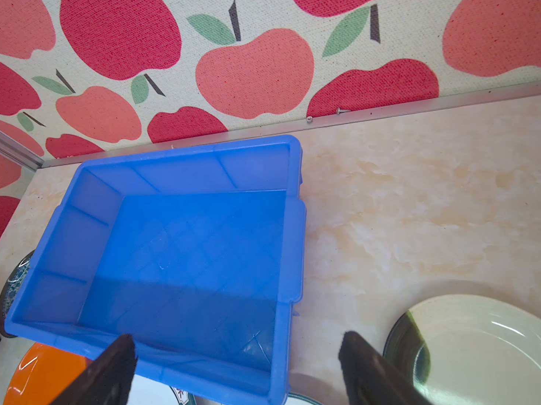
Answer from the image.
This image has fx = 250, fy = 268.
Pulling the blue plastic bin at (167, 258) to centre it in the picture: is the trailing edge its left or right side?
Left.
If I push the blue plastic bin at (167, 258) from its right side, will it move away from the centre or toward the centre of the photo?
Away from the centre.
